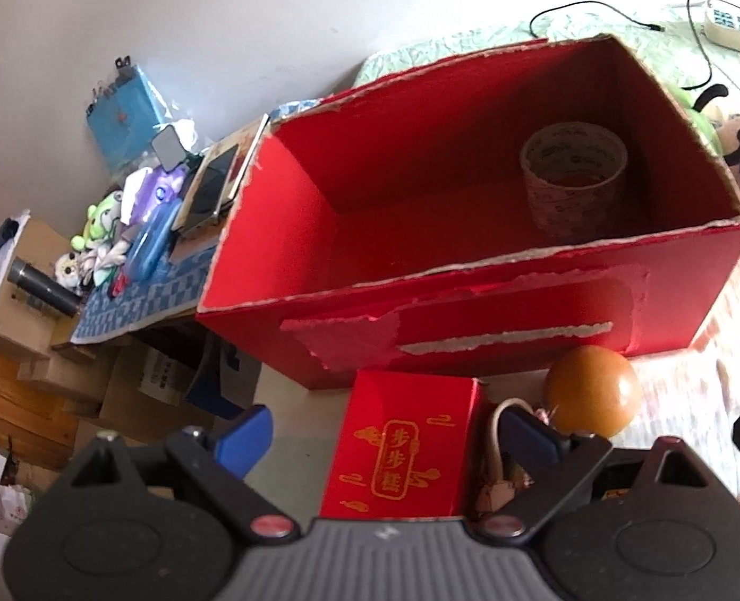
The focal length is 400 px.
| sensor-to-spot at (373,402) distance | 9.5 in |
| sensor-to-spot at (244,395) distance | 36.8 in |
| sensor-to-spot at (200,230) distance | 20.5 in |
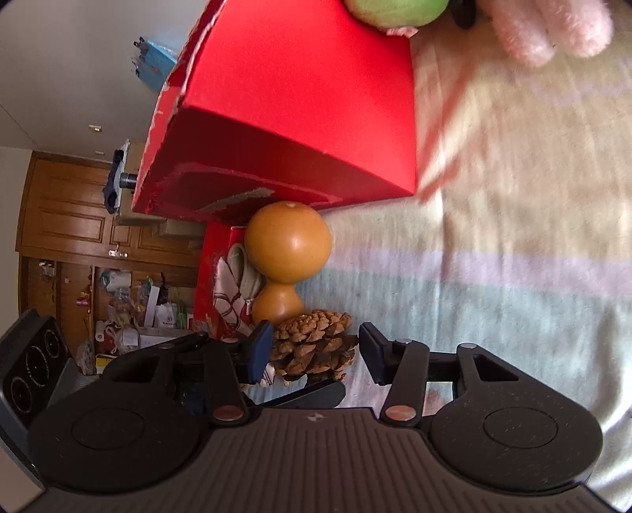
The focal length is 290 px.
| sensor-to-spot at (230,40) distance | 3.4 in |
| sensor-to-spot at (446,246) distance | 5.5 in |
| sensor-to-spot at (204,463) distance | 1.6 in |
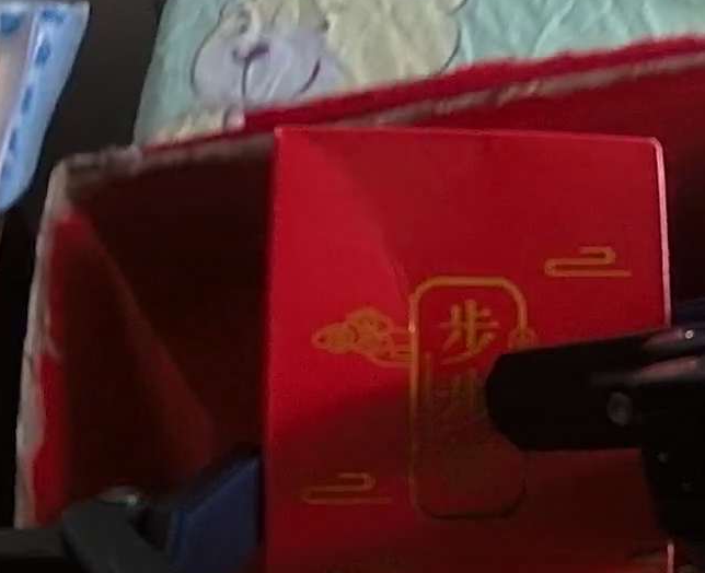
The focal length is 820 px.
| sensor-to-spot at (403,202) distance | 6.0 in |
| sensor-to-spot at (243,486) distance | 5.4 in |
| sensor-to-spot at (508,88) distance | 7.6 in |
